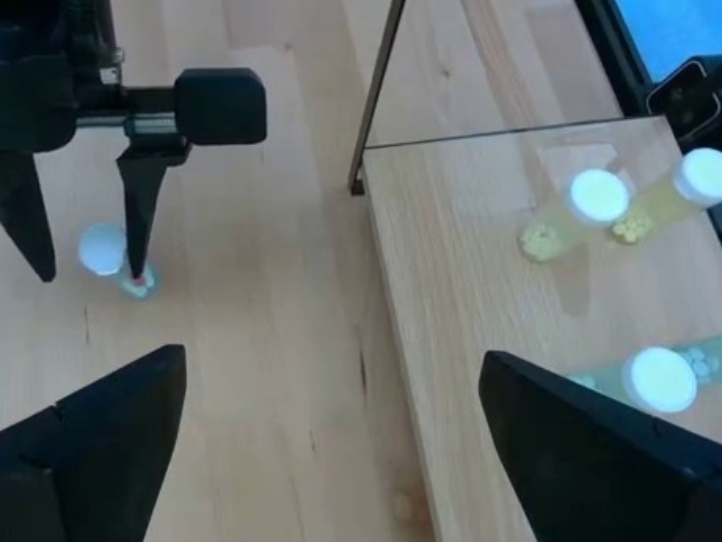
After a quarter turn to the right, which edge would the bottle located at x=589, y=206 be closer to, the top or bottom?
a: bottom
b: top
a

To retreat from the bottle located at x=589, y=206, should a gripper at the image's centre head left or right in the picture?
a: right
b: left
b

